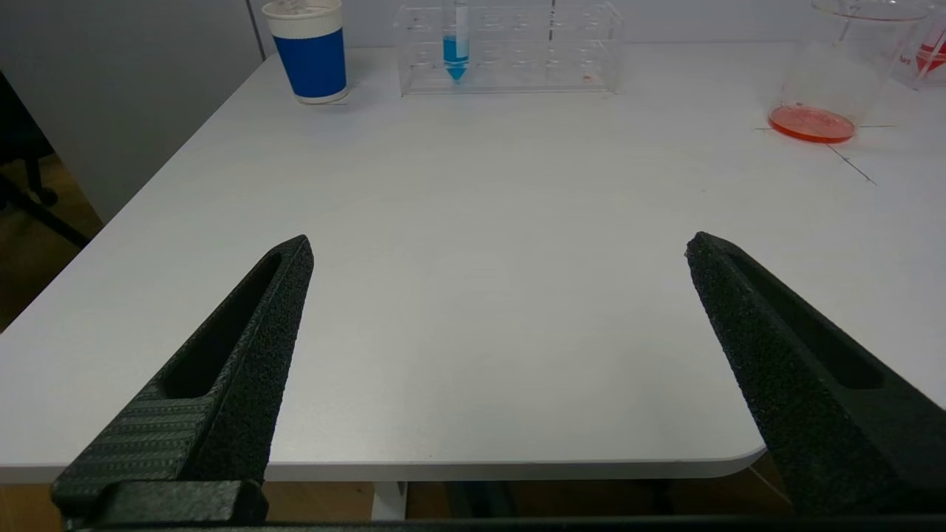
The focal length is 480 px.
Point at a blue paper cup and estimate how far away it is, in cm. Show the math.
Position in the image: (307, 30)
Edges: (279, 54), (343, 49)
Apparent size = √((343 - 279)² + (54 - 49)²) = 64 px
True size ≈ 6.4 cm
Distance = focal length · true size / apparent size = 480 · 6.4 / 64 = 48.0 cm
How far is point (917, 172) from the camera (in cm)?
38.7
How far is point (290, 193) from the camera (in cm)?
38.9
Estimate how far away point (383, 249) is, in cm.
33.4
